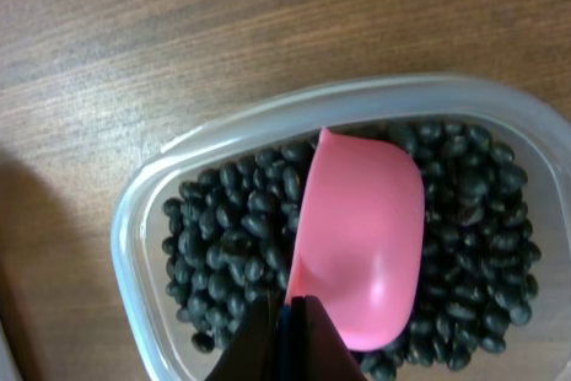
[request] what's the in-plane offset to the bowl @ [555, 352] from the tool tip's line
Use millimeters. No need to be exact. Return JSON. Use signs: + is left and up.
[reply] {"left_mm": -123, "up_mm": -82}
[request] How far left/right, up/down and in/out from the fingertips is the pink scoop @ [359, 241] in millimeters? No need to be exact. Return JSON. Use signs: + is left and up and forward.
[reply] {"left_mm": -20, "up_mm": 5, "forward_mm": 23}
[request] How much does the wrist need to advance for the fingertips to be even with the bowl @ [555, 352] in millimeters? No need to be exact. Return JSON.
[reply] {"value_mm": 60}
